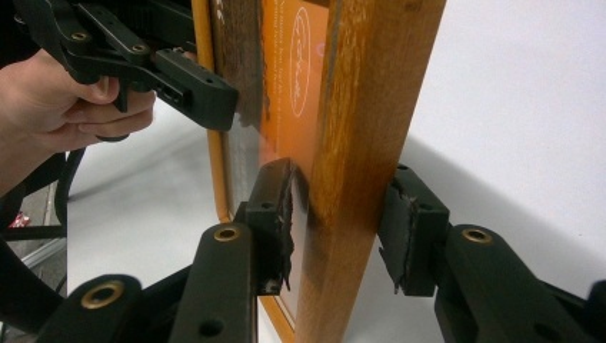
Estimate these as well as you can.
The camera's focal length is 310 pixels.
Which one is deeper in the image, the spot at pixel (135, 245) or the spot at pixel (303, 187)? Tell me briefly.

My answer is the spot at pixel (135, 245).

Looking at this photo, is the spot at pixel (75, 206) farther from the camera than the spot at pixel (187, 96)? (yes/no)

yes

Give me the range from the camera to the spot at pixel (375, 316). (in cm) Tell me briefly.

About 16.2 centimetres.

quick q: the spot at pixel (225, 103) farther from cam than the spot at pixel (206, 162)? (yes/no)

no

Measure the spot at pixel (375, 316) to the spot at pixel (303, 187), straight line. (in cm) Tell me briefly.

Looks like 10.8 centimetres.

In three-dimensional space, how far apart are the spot at pixel (75, 206) and the spot at pixel (187, 96) (cm)? Tell me briefly.

Roughly 25.0 centimetres.

